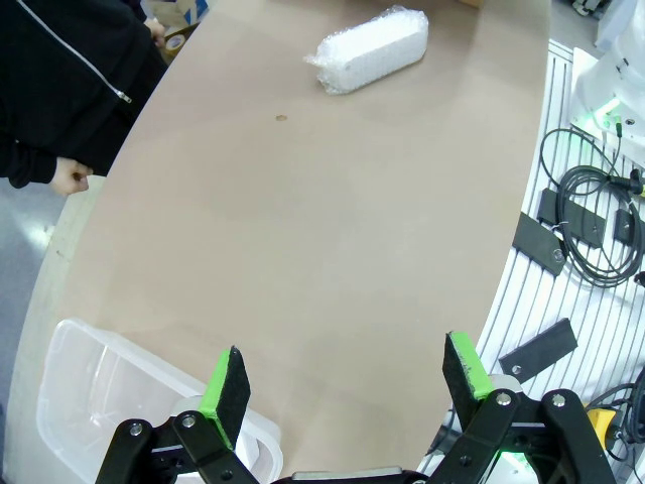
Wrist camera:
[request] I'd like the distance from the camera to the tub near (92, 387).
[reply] 449 millimetres.
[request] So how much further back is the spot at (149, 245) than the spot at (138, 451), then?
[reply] 407 millimetres.
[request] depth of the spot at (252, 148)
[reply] 494 millimetres.
